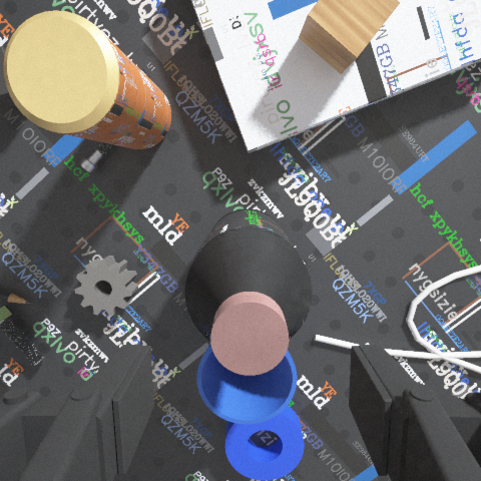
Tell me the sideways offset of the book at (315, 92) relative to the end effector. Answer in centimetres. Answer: 4.6 centimetres to the right
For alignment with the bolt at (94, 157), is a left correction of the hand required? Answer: yes
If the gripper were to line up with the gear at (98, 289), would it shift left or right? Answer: left
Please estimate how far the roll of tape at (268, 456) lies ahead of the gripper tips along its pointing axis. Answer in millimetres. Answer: 194 millimetres
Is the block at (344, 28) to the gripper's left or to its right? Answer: right
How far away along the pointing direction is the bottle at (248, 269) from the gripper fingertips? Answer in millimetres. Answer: 59 millimetres
